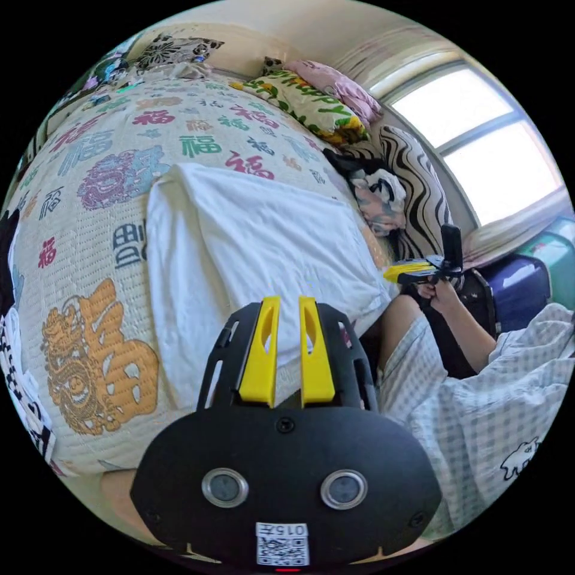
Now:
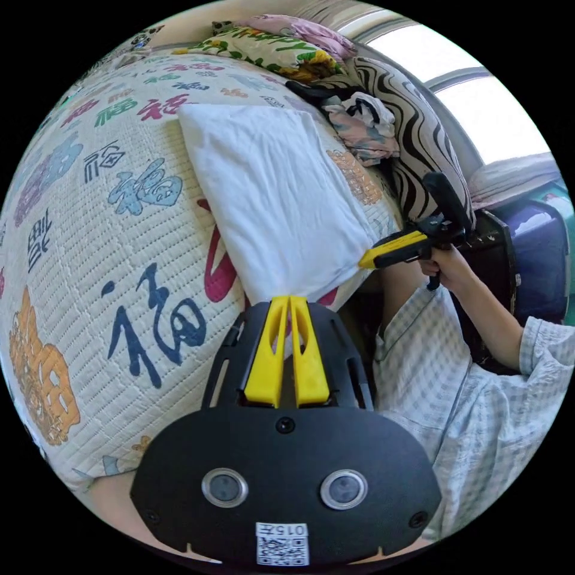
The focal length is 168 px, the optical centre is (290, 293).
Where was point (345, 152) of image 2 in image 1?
[364, 226]
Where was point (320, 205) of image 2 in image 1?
[348, 275]
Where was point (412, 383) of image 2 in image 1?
[403, 399]
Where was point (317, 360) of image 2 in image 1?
moved
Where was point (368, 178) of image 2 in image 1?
[378, 248]
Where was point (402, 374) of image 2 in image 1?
[396, 394]
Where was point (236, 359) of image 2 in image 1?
on the gripper
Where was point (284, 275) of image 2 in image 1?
hidden
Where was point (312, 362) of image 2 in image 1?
moved
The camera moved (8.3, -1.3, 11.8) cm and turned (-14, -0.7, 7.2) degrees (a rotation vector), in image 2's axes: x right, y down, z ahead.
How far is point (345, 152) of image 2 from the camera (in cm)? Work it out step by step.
Same point in image 1: (364, 226)
Lens distortion: too large to triangulate
Depth ≈ 35.6 cm
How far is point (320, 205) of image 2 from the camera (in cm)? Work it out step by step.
Same point in image 1: (348, 275)
Lens distortion: too large to triangulate
Depth ≈ 24.0 cm
